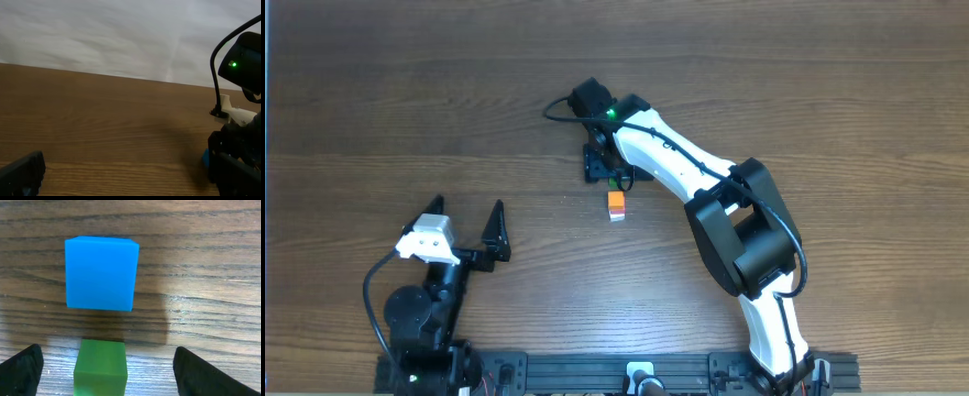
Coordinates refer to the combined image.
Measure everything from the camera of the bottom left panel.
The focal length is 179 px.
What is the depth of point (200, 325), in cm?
10.2
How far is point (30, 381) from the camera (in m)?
0.08
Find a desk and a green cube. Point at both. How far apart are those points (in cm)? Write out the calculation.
Desk: at (228, 281), depth ≈ 9.3 cm
Green cube: at (100, 359), depth ≈ 9.1 cm
Gap across the image ≈ 7.8 cm
Depth gap = 9.3 - 9.1 = 0.2 cm
Distance = √(gap across the image² + depth gap²) = √(7.8² + 0.2²) = 7.8 cm
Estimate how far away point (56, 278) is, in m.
0.09
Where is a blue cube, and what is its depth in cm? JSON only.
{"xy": [100, 273], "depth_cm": 6.4}
